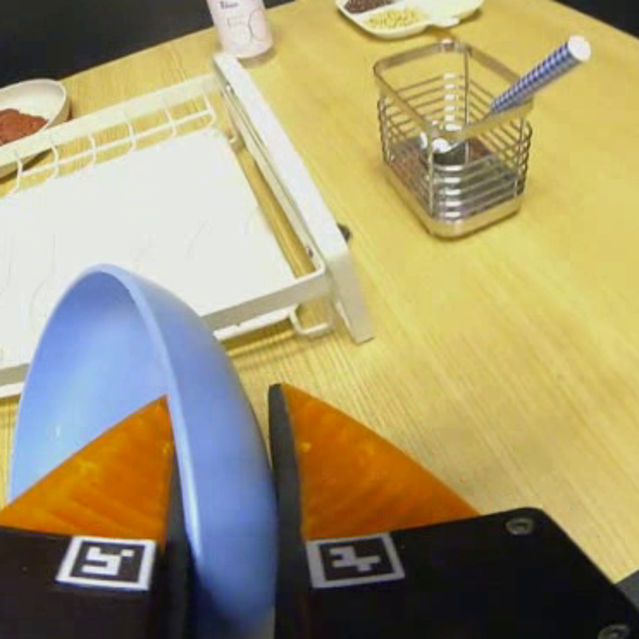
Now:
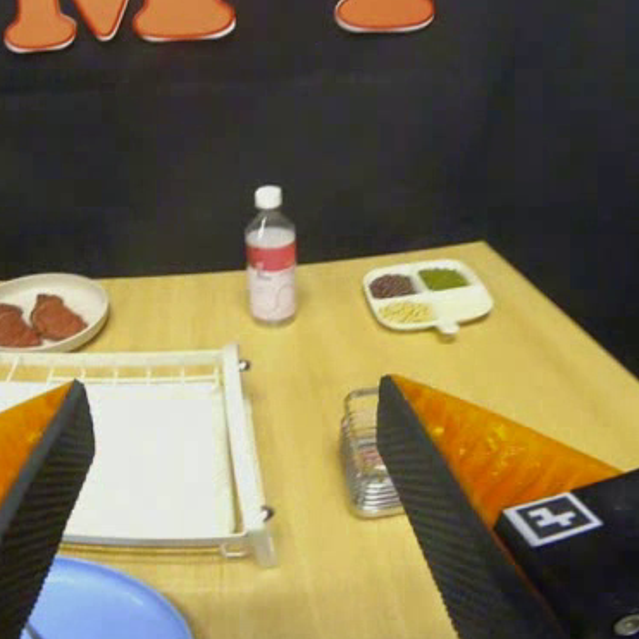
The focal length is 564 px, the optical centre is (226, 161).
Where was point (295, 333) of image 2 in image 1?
[280, 65]
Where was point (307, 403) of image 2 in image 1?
[322, 126]
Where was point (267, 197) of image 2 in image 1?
out of view
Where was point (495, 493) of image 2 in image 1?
on the gripper
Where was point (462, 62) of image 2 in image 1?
out of view
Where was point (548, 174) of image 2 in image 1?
out of view
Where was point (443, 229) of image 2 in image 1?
out of view
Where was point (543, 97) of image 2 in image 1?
out of view
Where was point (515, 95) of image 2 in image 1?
out of view
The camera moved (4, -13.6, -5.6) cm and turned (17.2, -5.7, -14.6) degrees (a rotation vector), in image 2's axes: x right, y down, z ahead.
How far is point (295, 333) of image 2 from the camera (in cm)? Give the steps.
Match in image 1: (280, 65)
Lens distortion: too large to triangulate
Estimated depth ≈ 62.4 cm
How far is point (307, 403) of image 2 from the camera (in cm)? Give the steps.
Match in image 1: (322, 126)
Lens distortion: too large to triangulate
Estimated depth ≈ 49.3 cm
